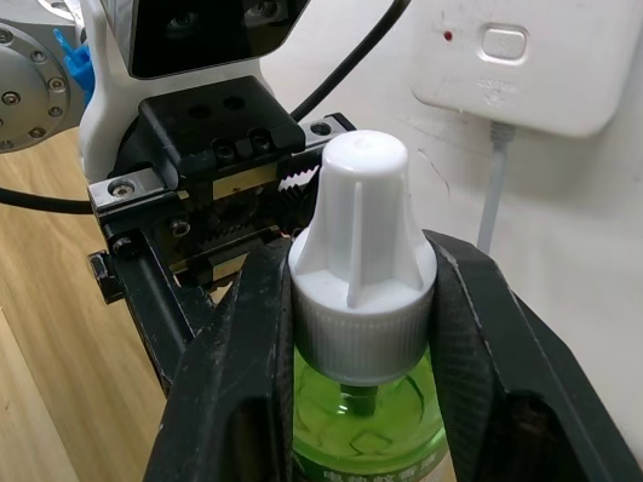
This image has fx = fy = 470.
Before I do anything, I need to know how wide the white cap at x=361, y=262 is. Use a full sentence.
A gripper closing on the white cap at x=361, y=262 needs an opening of about 1.0 inches.
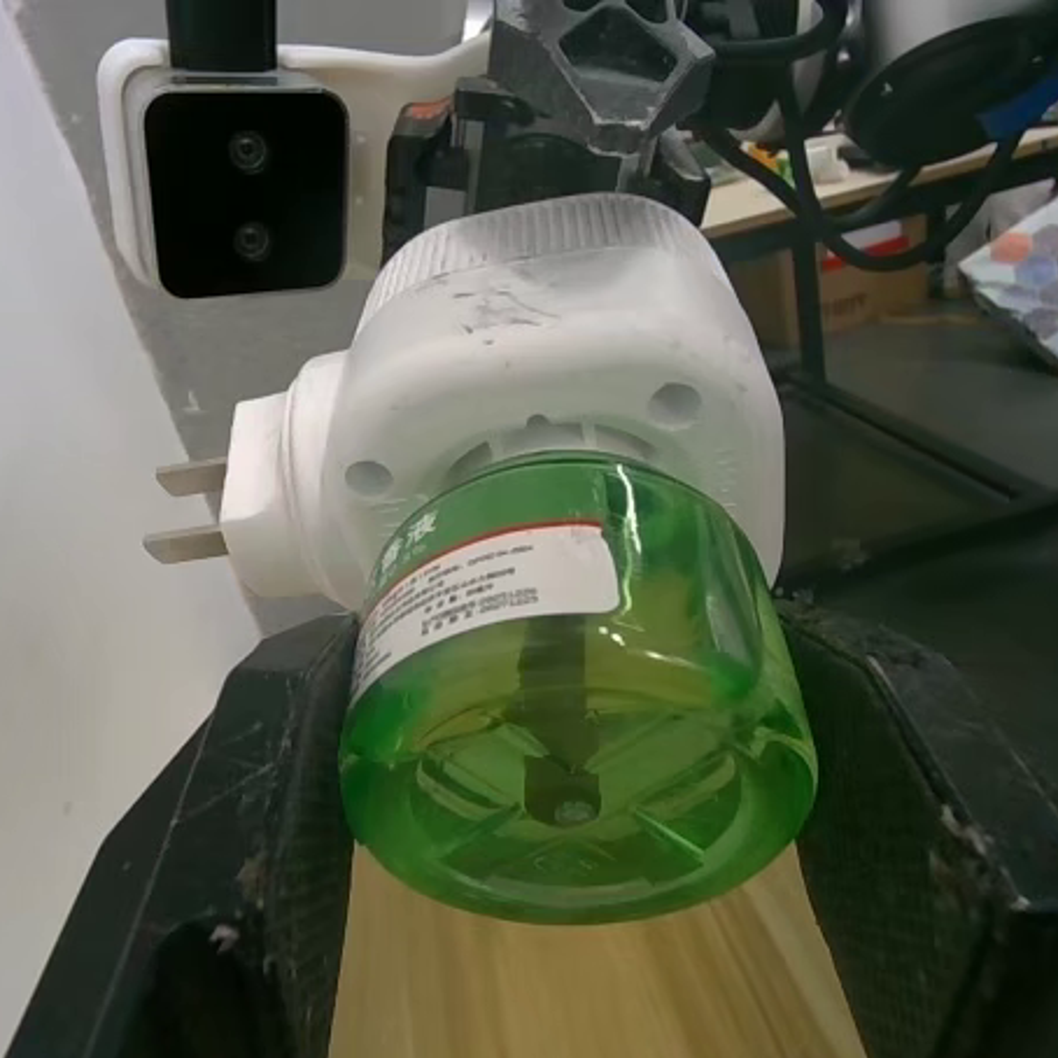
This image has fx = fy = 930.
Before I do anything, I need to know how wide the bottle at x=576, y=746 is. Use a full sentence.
A gripper closing on the bottle at x=576, y=746 needs an opening of about 1.4 inches.
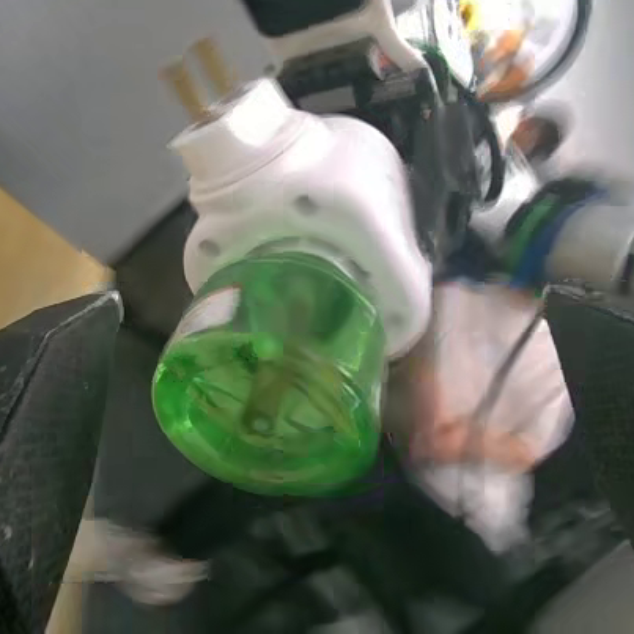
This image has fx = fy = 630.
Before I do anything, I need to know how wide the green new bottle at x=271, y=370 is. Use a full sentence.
A gripper closing on the green new bottle at x=271, y=370 needs an opening of about 1.5 inches.
